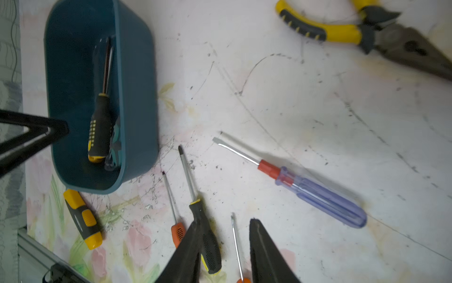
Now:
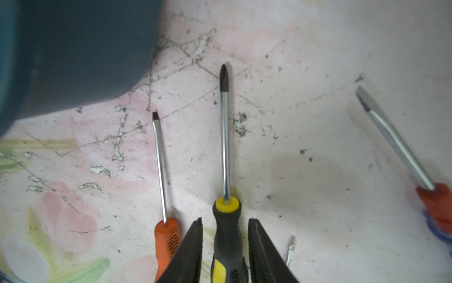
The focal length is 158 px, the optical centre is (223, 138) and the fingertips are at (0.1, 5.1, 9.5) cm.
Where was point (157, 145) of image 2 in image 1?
[166, 185]
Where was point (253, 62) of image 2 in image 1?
[188, 141]
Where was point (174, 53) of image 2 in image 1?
[164, 147]
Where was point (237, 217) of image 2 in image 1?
[200, 206]
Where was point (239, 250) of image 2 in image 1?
[206, 225]
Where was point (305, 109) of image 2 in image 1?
[210, 150]
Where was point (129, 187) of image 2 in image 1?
[160, 211]
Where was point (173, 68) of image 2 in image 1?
[165, 153]
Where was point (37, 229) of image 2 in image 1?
[126, 254]
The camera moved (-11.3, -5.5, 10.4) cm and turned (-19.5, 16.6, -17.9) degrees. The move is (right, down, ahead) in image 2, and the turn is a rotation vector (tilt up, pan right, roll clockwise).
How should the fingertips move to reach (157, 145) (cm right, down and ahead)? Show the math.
Same point in image 1: (166, 185)
Lens distortion: small
Without the rotation = (166, 185) rotated by (19.5, -16.6, 17.9) degrees = (104, 103)
Parallax in x = 104 − 157 = -53 px
Pixels from centre = 104 − 223 = -119 px
Depth = (focal length × move right − pixels from centre × move ahead) ÷ parallax = (158 × (-11.3) − (-119) × 10.4) ÷ (-53) = (-1785.4 − (-1237.6)) ÷ (-53) = -547.8 ÷ (-53) = 10.3 cm
Right of the camera = (x − centre x) × depth ÷ focal length = (157 − 223) × 10.3 ÷ 158 = -4.3 cm
Down from the camera = (y − centre y) × depth ÷ focal length = (145 − 138) × 10.3 ÷ 158 = 0.5 cm
Offset = (right, down, depth) − fingertips = (-4.3, 0.5, 10.3) − (0.1, 5.1, 9.5) = (-4.4, -4.6, 0.8) cm
Between the fingers? no
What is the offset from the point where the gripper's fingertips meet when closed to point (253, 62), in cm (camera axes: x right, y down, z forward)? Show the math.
Same point in image 1: (188, 141)
Lens distortion: small
Without the rotation = (188, 141) rotated by (19.5, -16.6, 17.9) degrees = (141, 61)
Parallax in x = 141 − 253 = -112 px
Pixels from centre = 141 − 223 = -82 px
Depth = (focal length × move right − pixels from centre × move ahead) ÷ parallax = (158 × (-11.3) − (-82) × 10.4) ÷ (-112) = (-1785.4 − (-852.8)) ÷ (-112) = -932.6 ÷ (-112) = 8.3 cm
Right of the camera ≈ 1.6 cm
Down from the camera ≈ -3.7 cm
Offset = (right, down, depth) − fingertips = (1.6, -3.7, 8.3) − (0.1, 5.1, 9.5) = (1.5, -8.8, -1.2) cm
Between the fingers? no
